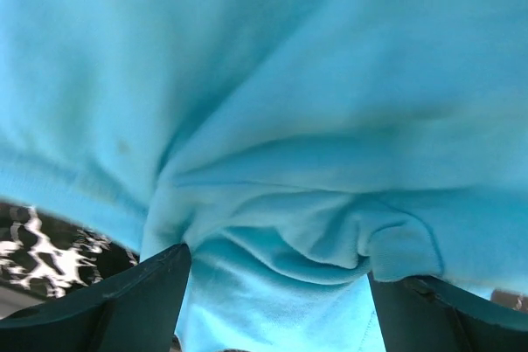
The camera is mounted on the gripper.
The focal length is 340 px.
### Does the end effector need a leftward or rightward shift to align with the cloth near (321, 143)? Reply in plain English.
From the hand's current position, the cloth near (321, 143) is to the right.

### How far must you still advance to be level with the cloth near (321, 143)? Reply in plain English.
The forward offset of the cloth near (321, 143) from the gripper's fingertips along the gripper's pointing direction is 10 millimetres.

